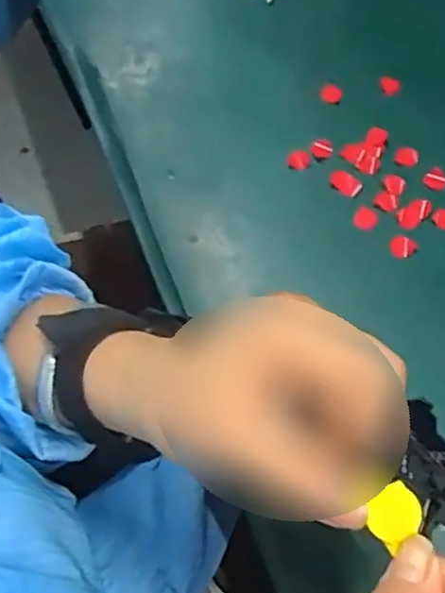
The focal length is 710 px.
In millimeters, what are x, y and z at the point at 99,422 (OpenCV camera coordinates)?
(-55, 57, 329)

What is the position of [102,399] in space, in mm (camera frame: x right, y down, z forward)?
(-51, 44, 310)

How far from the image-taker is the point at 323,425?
0.258m

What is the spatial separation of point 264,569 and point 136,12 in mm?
512

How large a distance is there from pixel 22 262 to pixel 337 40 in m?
0.340

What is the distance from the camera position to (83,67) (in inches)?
23.09

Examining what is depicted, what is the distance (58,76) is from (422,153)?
968 mm

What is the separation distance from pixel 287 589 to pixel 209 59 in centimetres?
46.8

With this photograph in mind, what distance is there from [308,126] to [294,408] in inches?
12.40

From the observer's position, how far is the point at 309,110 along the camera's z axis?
0.533 meters

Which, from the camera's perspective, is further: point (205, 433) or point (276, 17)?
point (276, 17)

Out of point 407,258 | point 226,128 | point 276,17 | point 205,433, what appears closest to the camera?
point 205,433

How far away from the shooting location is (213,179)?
51.4 cm

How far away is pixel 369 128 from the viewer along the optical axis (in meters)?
0.516

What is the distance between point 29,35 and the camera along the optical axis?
1279 millimetres

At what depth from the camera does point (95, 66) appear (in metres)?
0.579

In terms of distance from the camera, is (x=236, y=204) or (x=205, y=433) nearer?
(x=205, y=433)

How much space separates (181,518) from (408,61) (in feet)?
1.251

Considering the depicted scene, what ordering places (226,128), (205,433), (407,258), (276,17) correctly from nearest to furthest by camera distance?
(205,433)
(407,258)
(226,128)
(276,17)

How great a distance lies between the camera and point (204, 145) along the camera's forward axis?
1.729 ft

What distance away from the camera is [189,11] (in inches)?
23.90

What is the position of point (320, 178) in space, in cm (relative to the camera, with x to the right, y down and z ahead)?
(7.1, -8.5, 50.5)

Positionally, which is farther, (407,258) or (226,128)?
(226,128)
